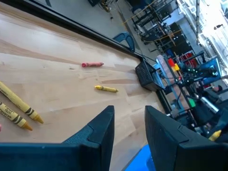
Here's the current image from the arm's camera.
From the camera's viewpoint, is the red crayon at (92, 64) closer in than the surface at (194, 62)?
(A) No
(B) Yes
(B) Yes
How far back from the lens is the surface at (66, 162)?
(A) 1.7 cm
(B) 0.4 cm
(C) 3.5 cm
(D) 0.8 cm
(C) 3.5 cm
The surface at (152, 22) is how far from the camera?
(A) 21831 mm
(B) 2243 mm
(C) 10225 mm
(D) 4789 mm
(D) 4789 mm
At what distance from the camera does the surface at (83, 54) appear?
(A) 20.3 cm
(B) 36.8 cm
(B) 36.8 cm
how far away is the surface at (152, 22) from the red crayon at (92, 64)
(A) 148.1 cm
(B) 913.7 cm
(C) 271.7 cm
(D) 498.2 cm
(D) 498.2 cm
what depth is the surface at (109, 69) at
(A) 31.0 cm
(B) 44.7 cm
(B) 44.7 cm
